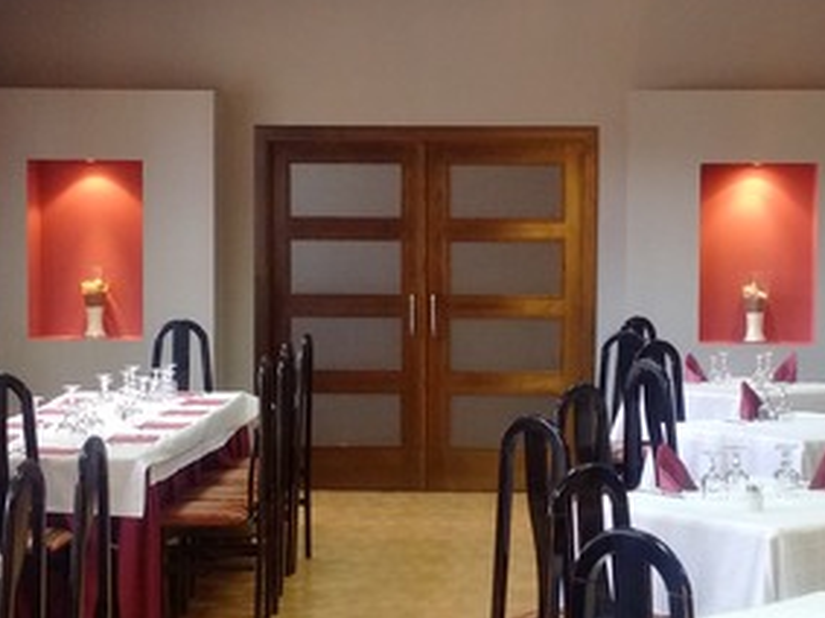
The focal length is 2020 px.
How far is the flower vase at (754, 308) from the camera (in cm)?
1122.7
